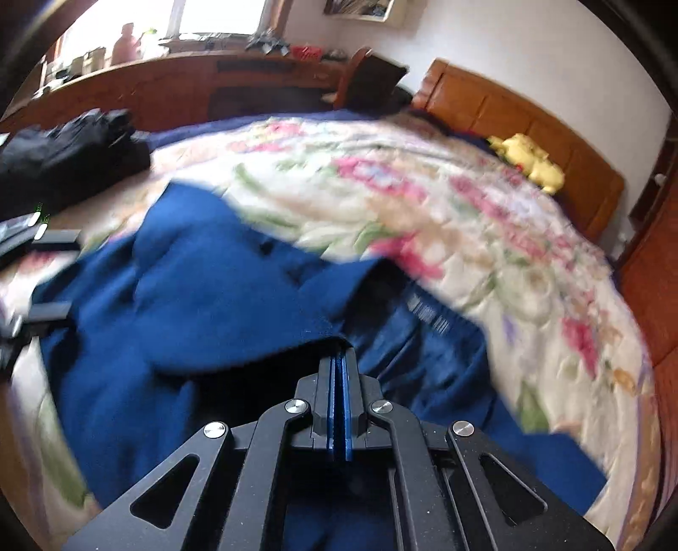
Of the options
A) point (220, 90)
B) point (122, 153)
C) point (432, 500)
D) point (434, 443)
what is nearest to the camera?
point (432, 500)

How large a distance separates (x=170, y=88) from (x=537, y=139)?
189.7cm

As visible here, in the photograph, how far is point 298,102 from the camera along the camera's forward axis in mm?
1270

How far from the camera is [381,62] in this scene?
0.885 meters

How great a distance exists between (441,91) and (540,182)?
0.831m

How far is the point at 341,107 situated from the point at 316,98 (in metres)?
0.516

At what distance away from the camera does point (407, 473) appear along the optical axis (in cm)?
5.1

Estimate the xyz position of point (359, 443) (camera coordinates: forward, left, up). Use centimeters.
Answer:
(6.7, -0.7, -4.7)

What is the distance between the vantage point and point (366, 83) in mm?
939

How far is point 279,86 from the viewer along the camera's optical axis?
1.114 metres

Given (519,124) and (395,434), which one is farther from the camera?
(519,124)

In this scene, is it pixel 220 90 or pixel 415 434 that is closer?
pixel 415 434

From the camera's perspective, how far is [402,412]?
77 mm

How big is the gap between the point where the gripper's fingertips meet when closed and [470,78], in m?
1.836

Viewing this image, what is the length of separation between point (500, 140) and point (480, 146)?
0.225m

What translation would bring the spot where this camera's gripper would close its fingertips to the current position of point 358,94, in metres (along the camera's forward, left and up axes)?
(0.834, -0.102, 0.849)

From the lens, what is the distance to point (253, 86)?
1.011 m

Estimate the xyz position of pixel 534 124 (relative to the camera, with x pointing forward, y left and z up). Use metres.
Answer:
(1.048, -1.184, 0.927)

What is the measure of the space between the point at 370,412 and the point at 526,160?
1.477m

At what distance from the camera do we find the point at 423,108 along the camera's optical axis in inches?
53.98

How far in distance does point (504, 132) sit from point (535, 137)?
0.209 metres

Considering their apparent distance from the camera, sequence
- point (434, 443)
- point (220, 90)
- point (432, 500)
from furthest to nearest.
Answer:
1. point (220, 90)
2. point (434, 443)
3. point (432, 500)

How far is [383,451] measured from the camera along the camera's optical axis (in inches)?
2.53

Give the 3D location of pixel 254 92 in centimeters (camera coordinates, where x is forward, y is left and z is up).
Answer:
(104.4, 39.6, 93.2)

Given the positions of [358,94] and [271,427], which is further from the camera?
[358,94]

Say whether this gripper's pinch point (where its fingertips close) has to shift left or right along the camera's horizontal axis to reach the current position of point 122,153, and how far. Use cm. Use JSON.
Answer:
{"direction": "left", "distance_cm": 36.8}

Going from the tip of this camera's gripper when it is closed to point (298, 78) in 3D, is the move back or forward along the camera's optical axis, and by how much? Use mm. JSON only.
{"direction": "forward", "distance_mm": 1013}
